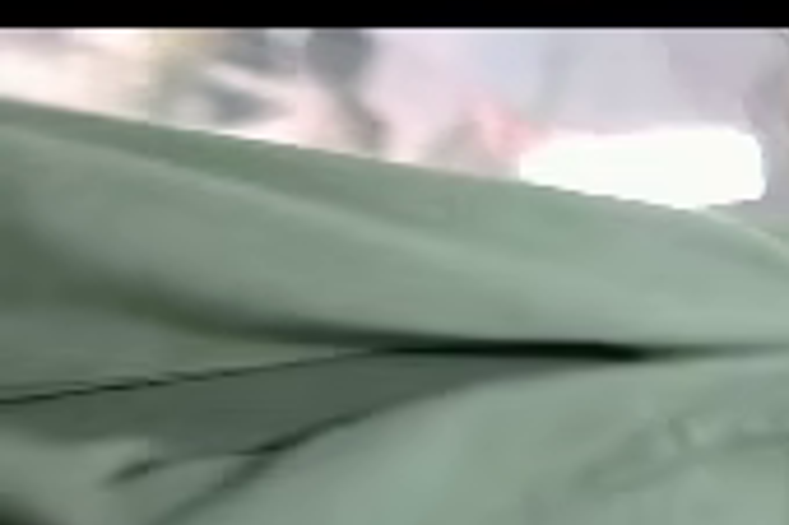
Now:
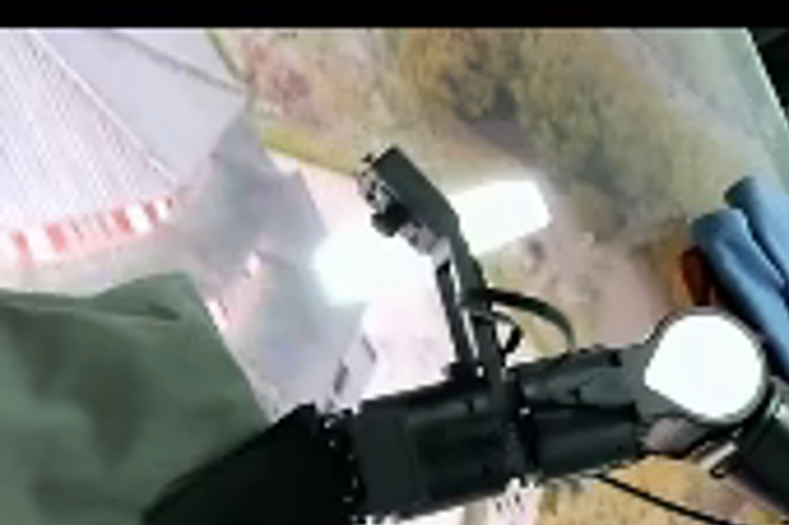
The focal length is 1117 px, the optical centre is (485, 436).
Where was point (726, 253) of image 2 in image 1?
out of view
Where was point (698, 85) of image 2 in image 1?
out of view
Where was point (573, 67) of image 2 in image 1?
out of view
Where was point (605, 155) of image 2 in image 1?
out of view
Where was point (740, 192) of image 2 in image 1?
out of view
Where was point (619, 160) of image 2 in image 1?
out of view
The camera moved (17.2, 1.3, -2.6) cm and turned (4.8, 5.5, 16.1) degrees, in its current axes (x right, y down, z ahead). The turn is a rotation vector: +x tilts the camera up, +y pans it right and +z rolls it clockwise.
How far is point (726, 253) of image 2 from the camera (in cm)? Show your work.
In image 1: out of view, so can't triangulate
Depth ≈ 85.7 cm
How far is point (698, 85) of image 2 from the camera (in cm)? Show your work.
In image 1: out of view, so can't triangulate
Depth ≈ 97.0 cm
